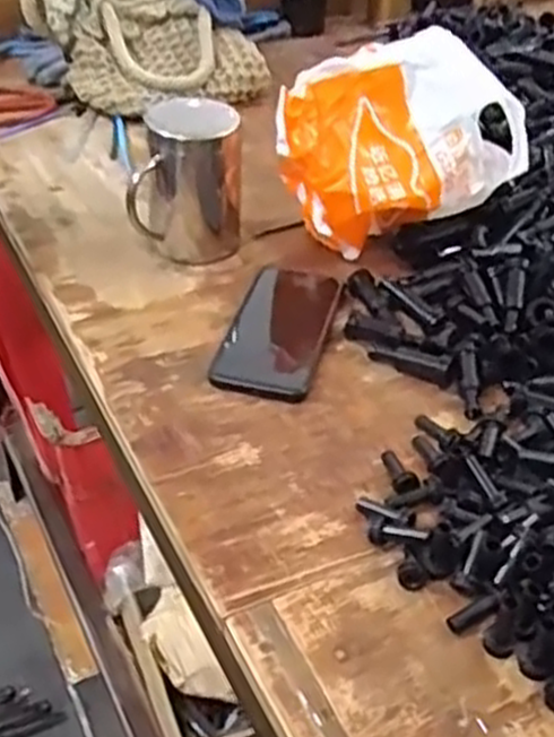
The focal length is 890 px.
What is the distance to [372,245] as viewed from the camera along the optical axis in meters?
0.800

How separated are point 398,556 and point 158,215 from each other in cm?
38.7

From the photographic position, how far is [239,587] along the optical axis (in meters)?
0.516

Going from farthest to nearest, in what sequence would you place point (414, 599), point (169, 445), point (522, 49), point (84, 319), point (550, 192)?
point (522, 49) → point (550, 192) → point (84, 319) → point (169, 445) → point (414, 599)

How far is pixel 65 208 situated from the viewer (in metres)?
0.847

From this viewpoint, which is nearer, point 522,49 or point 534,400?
point 534,400

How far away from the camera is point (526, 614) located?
1.608 ft

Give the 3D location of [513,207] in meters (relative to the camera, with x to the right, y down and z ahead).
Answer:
(0.213, -0.145, 0.791)

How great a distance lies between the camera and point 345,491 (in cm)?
57.8

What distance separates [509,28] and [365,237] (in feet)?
1.475

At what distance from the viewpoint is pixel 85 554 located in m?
1.200

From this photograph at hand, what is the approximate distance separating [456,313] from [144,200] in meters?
0.302

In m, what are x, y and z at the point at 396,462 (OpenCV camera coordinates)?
(0.080, 0.063, 0.592)

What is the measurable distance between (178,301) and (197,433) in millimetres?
162

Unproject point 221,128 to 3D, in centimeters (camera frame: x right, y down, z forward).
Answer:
(-4.4, -19.2, 72.1)

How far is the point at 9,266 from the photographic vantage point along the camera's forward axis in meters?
1.129

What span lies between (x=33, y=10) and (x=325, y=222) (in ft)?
1.590

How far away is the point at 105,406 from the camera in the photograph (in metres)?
0.635

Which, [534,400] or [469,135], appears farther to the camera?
[469,135]

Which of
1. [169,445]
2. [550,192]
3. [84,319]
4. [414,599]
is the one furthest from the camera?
[550,192]

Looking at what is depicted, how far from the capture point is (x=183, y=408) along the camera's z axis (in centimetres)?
62.8

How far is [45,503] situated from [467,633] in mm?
934

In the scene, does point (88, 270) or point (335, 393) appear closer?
point (335, 393)
